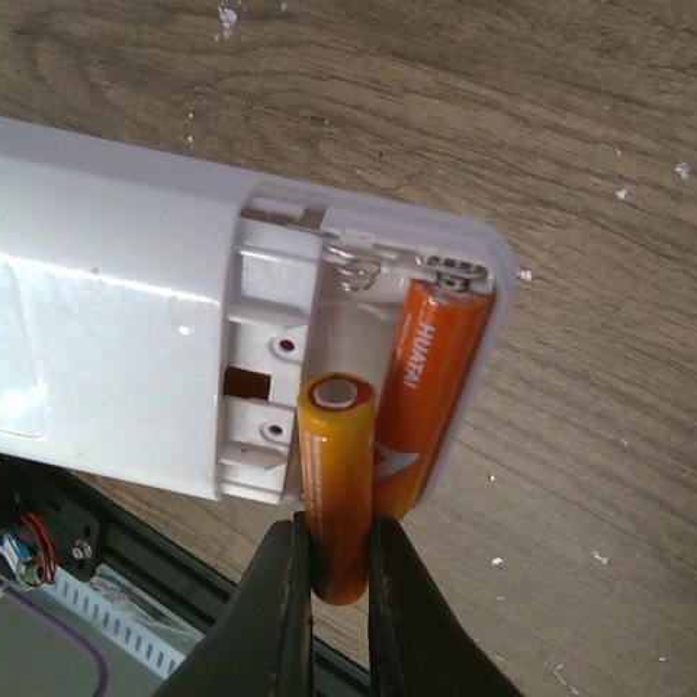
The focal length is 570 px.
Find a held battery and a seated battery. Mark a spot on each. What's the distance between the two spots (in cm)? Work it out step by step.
Held battery: at (336, 494), depth ≈ 8.2 cm
Seated battery: at (424, 385), depth ≈ 7.5 cm
Difference across the image ≈ 2.0 cm
Depth difference = 8.2 - 7.5 = 0.7 cm
Distance = √(difference across the image² + depth difference²) = √(2.0² + 0.7²) = 2.1 cm
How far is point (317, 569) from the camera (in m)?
0.091
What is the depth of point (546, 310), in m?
0.262
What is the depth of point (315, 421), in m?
0.076
